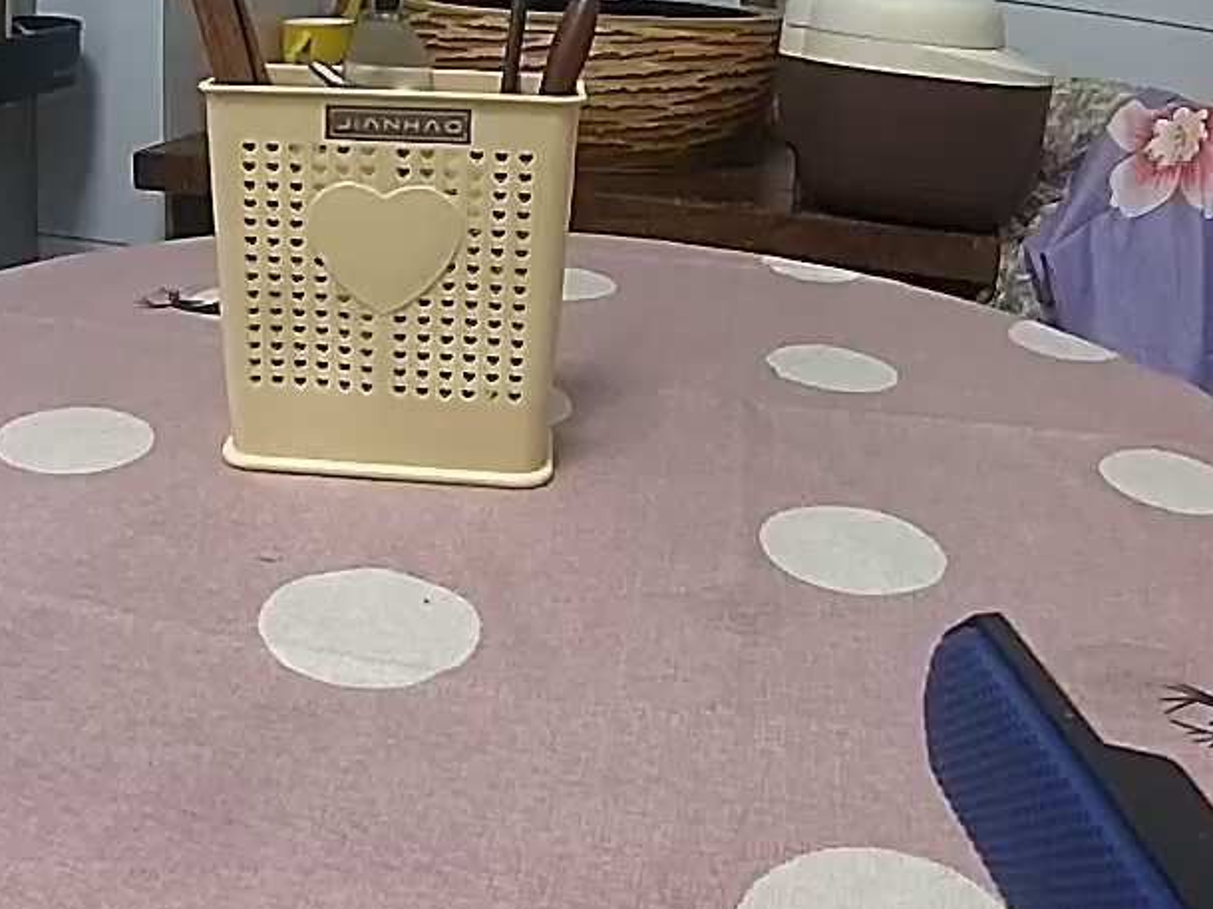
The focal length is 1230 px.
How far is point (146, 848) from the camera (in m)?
0.275
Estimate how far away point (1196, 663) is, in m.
0.342
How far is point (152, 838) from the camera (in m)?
0.280
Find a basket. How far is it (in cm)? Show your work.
Pixel: (386, 229)
Edges: (366, 475), (392, 92)
Apparent span = √((392 − 366)² + (475 − 92)²) = 384 px
True span ≈ 15.4 cm
Depth = focal length × true span ÷ apparent span = 1230 × 15.4 ÷ 384 = 49.3 cm
